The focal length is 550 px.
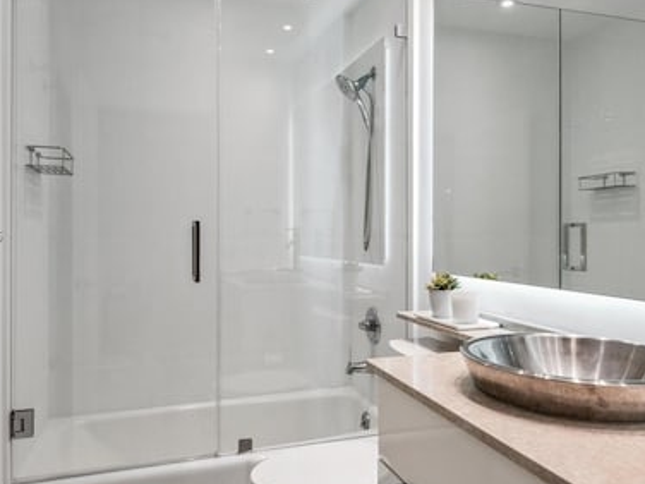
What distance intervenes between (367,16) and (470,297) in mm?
1552

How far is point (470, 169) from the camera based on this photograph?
2054 mm

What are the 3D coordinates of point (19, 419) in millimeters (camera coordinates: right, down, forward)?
(-1130, 663, 2067)

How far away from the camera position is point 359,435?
2534 millimetres

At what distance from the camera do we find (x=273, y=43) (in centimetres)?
266

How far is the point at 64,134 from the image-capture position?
2.41 m

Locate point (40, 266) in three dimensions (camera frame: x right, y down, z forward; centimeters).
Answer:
(-119, 10, 232)

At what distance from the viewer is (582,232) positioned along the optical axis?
1.53 m

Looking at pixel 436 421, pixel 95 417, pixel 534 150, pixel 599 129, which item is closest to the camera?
pixel 436 421

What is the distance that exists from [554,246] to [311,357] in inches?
57.1

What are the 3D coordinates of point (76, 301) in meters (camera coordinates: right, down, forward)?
(-1.13, 0.27, 2.52)

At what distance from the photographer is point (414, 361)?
52.0 inches

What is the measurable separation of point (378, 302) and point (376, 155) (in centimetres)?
72

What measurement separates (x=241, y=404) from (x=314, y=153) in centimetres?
126

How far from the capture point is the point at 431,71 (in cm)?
228

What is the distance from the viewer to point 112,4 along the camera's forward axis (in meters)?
2.53

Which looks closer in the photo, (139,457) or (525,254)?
(525,254)

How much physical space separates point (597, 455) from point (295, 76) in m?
2.31

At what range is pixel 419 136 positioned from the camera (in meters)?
2.43

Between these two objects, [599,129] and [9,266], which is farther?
[9,266]

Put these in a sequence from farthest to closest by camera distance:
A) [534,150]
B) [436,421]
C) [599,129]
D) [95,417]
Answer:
[95,417], [534,150], [599,129], [436,421]

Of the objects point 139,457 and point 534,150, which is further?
point 139,457

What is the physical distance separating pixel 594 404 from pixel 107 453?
6.88ft
